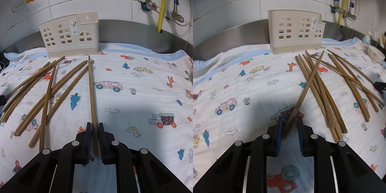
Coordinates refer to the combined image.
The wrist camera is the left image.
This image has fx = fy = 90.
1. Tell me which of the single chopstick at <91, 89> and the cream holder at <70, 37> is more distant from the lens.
The cream holder.
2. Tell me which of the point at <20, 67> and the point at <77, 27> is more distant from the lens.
The point at <20, 67>.
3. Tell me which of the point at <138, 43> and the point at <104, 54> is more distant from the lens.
The point at <138, 43>.
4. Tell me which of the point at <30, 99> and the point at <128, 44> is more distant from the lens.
The point at <128, 44>.
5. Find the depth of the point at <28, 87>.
191 mm.
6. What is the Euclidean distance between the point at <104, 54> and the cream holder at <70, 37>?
119 mm.
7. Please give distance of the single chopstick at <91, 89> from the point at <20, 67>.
368 mm.
